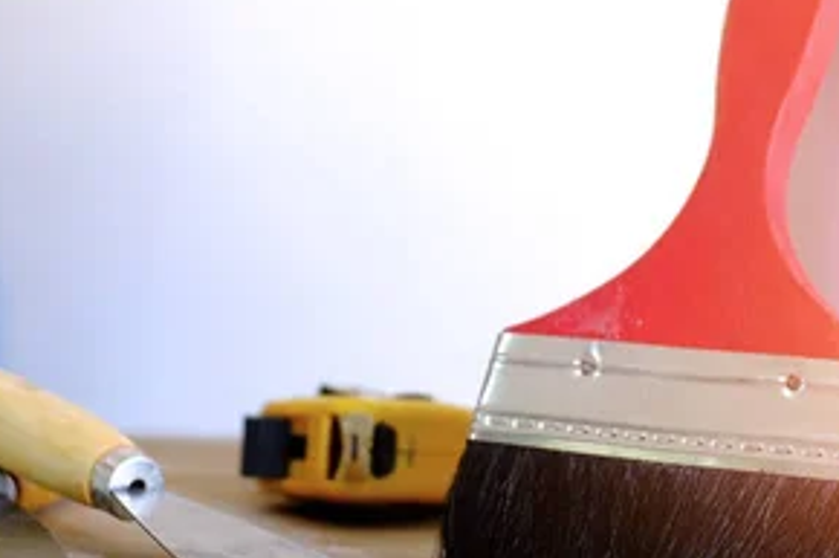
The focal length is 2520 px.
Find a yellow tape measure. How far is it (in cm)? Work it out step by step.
Position in the image: (357, 446)
Edge pixels: (244, 446), (464, 446)
Span in the image = 464 - 244 = 220 px
Actual span ≈ 6.9 cm
Depth = focal length * actual span / span in the image = 2520 * 6.9 / 220 = 79.0 cm
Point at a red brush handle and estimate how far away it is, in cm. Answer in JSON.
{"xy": [744, 163], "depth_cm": 66.2}
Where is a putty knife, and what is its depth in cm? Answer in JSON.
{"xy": [157, 510], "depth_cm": 65.5}
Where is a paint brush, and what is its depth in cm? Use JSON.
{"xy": [704, 371], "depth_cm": 63.6}
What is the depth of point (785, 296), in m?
0.63
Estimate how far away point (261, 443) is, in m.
0.81
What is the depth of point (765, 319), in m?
0.64
